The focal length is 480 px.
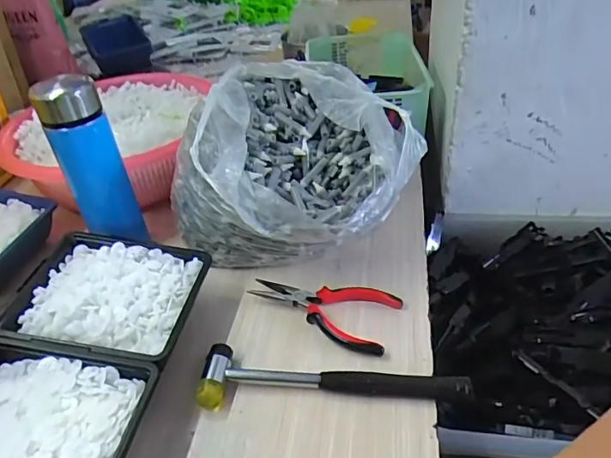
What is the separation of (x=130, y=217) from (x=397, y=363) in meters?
0.35

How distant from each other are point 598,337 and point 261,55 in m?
1.04

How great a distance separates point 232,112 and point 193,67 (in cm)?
79.9

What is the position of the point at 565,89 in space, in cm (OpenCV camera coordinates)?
(32.5, -17.4, 60.4)

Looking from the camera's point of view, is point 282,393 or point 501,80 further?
point 501,80

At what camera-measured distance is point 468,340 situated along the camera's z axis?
0.60 m

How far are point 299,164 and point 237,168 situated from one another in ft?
0.38

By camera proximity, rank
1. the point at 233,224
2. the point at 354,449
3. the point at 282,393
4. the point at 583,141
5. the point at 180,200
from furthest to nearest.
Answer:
the point at 583,141, the point at 180,200, the point at 233,224, the point at 282,393, the point at 354,449

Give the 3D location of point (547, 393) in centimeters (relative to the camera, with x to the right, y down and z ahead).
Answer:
(25.4, 17.2, 50.6)

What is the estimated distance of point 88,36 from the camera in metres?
1.16

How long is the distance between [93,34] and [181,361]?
0.98 m

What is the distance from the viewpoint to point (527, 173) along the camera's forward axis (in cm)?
68.7

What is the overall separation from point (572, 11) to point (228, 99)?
0.41m

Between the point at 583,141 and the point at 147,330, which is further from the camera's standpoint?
the point at 583,141

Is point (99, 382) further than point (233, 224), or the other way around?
point (233, 224)

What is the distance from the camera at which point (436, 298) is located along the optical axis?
633 millimetres

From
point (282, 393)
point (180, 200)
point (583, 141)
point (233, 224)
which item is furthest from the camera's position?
point (583, 141)

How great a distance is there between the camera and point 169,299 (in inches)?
18.79

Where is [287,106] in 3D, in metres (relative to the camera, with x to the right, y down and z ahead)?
(-0.021, -0.147, 0.582)

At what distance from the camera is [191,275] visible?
0.51 meters

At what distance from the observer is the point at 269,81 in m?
0.60

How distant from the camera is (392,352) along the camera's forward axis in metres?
0.47

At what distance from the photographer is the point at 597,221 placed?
700 millimetres
